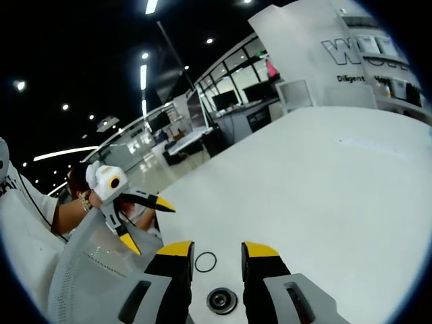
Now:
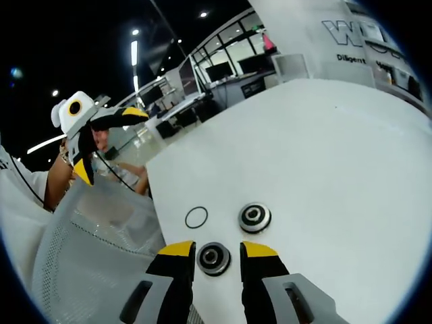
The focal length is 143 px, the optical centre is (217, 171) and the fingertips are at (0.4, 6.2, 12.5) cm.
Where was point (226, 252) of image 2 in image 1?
[233, 296]
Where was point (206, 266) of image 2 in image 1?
[216, 308]
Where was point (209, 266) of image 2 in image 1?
[218, 307]
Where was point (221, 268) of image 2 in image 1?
[229, 309]
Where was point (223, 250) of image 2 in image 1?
[231, 295]
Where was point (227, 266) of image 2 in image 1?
[234, 307]
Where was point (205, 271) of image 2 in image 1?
[214, 311]
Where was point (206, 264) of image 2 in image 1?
[216, 306]
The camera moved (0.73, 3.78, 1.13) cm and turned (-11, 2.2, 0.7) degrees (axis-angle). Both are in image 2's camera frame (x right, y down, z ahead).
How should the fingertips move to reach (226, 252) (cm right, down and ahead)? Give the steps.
Same point in image 1: (233, 296)
Lens distortion: too large to triangulate
Depth ≈ 14.7 cm
Right of the camera ≈ 1.0 cm
Down from the camera ≈ 9.4 cm
From the fingertips = (right, down, depth) - fingertips = (1.0, 9.4, 14.7) - (0.4, 6.2, 12.5) = (0.6, 3.2, 2.2) cm
Between the fingers? no
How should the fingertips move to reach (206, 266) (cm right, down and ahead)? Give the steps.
Same point in image 1: (216, 308)
Lens distortion: too large to triangulate
Depth ≈ 14.0 cm
Right of the camera ≈ -1.3 cm
Down from the camera ≈ 11.1 cm
From the fingertips = (right, down, depth) - fingertips = (-1.3, 11.1, 14.0) - (0.4, 6.2, 12.5) = (-1.7, 4.9, 1.5) cm
Between the fingers? no
